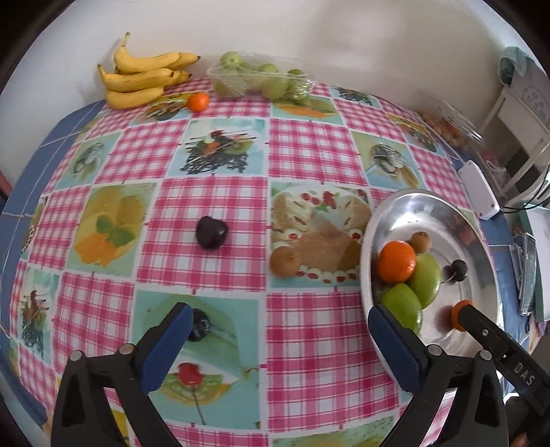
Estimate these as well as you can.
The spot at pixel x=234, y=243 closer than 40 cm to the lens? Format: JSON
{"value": true}
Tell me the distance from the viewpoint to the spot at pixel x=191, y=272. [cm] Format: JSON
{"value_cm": 17.3}
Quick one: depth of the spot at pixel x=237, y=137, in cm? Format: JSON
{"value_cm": 25.3}
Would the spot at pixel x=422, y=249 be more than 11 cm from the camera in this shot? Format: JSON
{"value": true}
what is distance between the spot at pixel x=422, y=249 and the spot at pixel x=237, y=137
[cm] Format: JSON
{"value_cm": 26.5}
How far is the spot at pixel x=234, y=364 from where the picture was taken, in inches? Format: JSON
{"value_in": 5.7}
